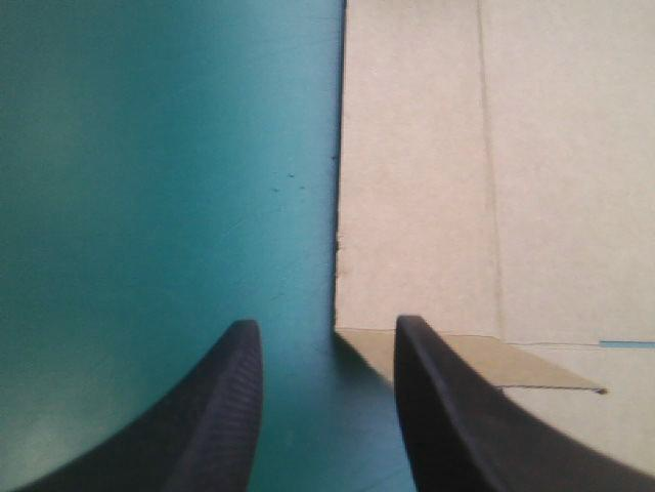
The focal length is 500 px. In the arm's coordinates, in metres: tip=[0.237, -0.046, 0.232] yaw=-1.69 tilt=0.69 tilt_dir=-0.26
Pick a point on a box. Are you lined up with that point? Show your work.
Box: at (490, 186)
Going straight down, the gripper lands at: (295, 372)
Offset right in the picture ≈ 0.120 m
Offset up in the picture ≈ 0.106 m
Picture right, in the arm's axes = (cos(yaw), sin(yaw)) = (cos(-1.69), sin(-1.69)) = (-0.119, -0.993)
Picture up, in the arm's axes = (-sin(yaw), cos(yaw)) = (0.993, -0.119)
Move = offset right * picture right + offset up * picture up = 0.120 * (-0.119, -0.993) + 0.106 * (0.993, -0.119) = (0.091, -0.132) m
Target = tip + move = (0.237, -0.046) + (0.091, -0.132) = (0.328, -0.178) m
Distance to move = sqrt(0.091^2 + (-0.132)^2) = 0.160 m
Lined up (within 0.02 m)? 0.160 >= 0.02, so no
